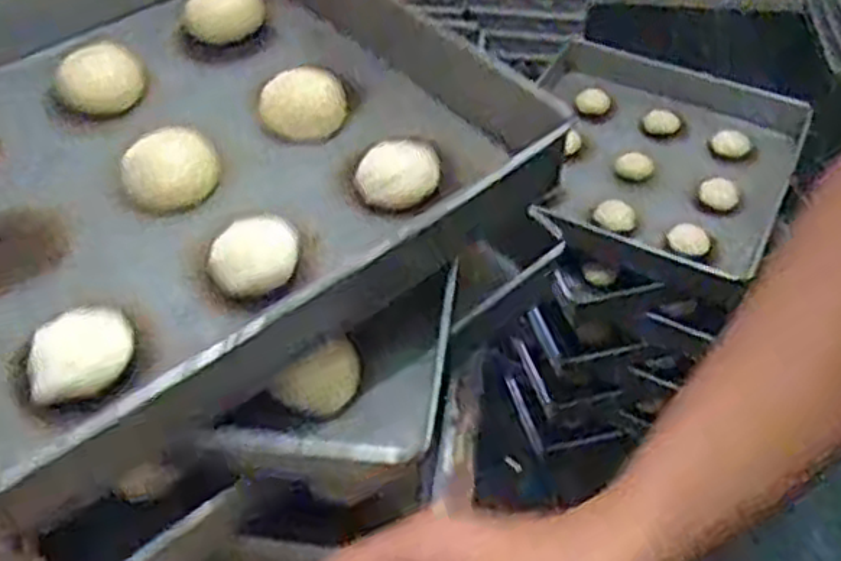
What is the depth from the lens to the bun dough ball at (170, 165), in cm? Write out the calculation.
Edges: (120, 171), (221, 171)
True size across the view ≈ 7.1 cm
Size in the image = 221 - 120 = 101 px
Focal length ≈ 920 px
Depth = focal length · true size / size in the image = 920 · 7.1 / 101 = 64.7 cm
